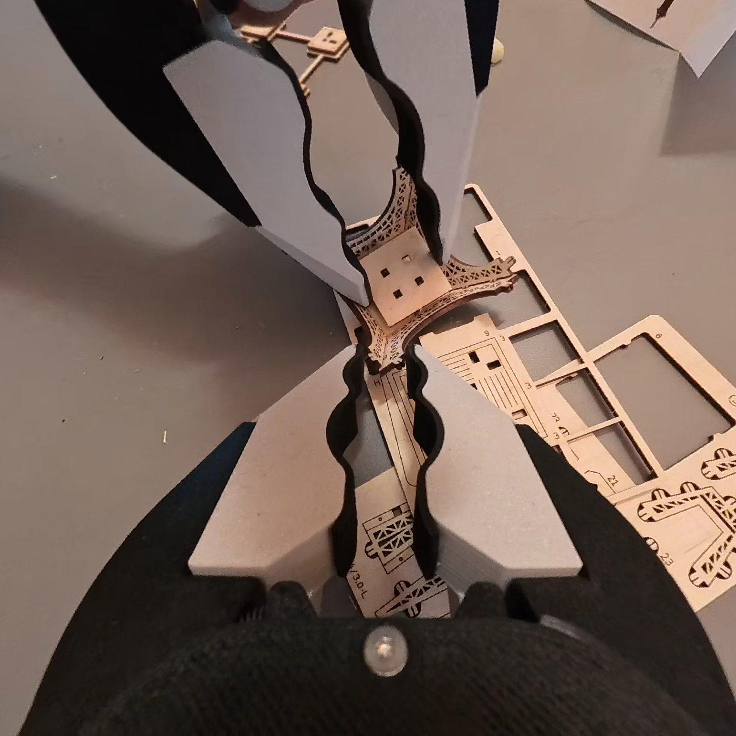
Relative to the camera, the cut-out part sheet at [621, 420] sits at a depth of 5.6 in.
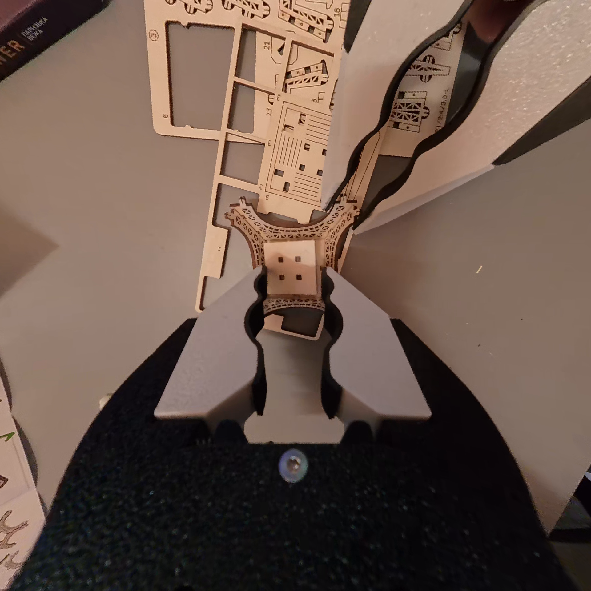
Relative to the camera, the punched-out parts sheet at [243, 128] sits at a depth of 5.7 in.
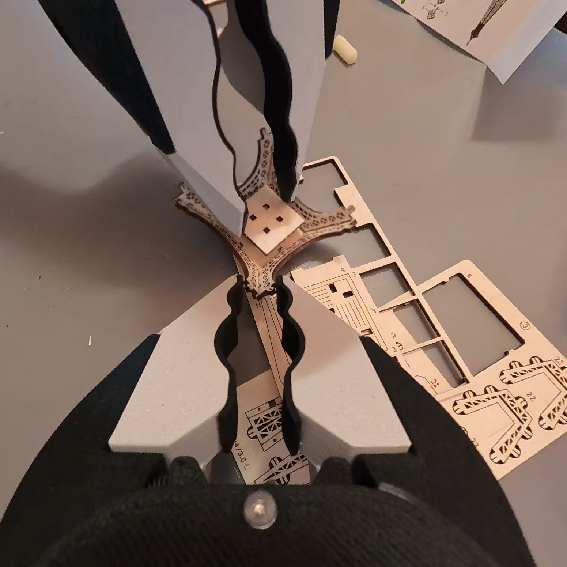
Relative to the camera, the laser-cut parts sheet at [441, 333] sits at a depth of 6.2 in.
